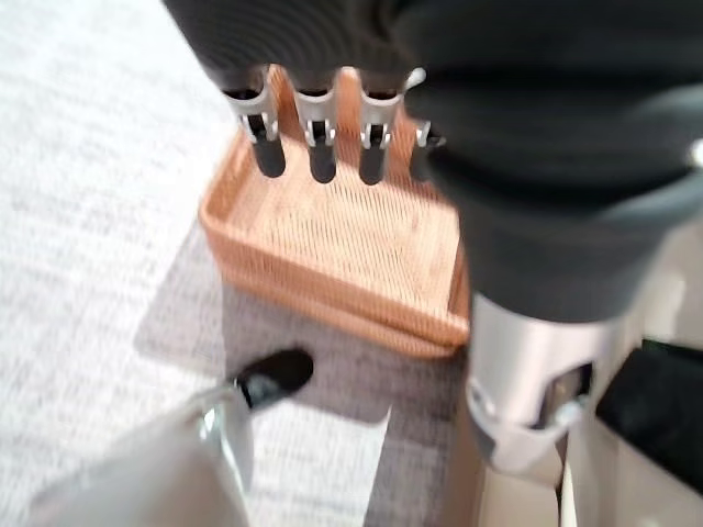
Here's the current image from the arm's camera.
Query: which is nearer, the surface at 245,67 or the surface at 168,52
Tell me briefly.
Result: Should be the surface at 245,67.
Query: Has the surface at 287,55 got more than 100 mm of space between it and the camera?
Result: no
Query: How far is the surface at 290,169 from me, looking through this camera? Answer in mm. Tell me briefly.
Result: Around 577 mm.
